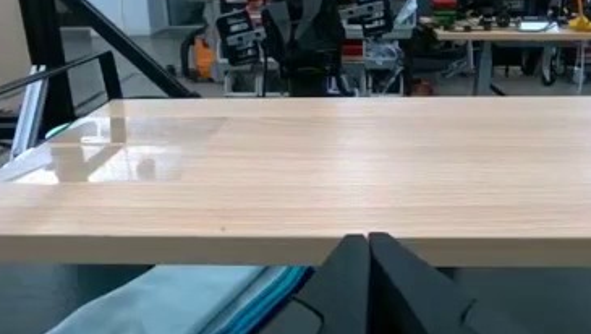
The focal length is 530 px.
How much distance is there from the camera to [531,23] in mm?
2323

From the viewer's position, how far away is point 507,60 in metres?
4.393

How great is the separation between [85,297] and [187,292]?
86 mm

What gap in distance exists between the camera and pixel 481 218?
0.201 m

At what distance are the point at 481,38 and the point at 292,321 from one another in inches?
93.95

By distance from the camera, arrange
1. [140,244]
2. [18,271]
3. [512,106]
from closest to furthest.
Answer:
[140,244] → [512,106] → [18,271]

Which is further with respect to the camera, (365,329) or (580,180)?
(580,180)

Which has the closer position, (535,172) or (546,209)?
(546,209)

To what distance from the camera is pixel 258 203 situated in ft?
0.710

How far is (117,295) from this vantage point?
390 mm

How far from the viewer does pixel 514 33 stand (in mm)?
2212

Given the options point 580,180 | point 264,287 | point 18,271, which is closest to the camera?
point 580,180

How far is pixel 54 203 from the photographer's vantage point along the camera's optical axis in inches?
8.72

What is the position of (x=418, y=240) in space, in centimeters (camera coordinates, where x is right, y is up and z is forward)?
(4.5, -2.7, 19.1)

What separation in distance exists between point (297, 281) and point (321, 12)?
0.301 m

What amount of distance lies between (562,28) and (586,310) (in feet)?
7.063

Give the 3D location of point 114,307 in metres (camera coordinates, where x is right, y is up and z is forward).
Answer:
(-0.130, -0.101, 0.379)

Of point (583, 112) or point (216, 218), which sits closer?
point (216, 218)

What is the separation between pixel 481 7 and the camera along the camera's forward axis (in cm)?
257.9

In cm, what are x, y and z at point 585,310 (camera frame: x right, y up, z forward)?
(22.2, -11.0, 39.1)

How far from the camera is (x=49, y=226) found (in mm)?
206

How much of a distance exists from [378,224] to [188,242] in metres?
0.072

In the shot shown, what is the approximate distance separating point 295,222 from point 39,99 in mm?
659
